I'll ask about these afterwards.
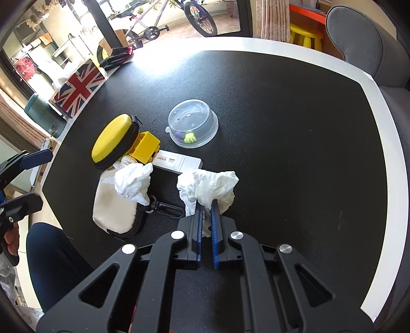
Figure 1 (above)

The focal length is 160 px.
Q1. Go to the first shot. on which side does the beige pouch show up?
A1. Left

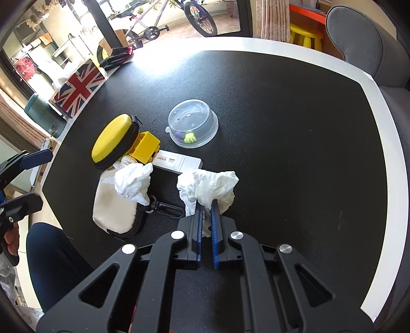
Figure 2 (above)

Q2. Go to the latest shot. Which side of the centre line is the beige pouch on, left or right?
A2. Left

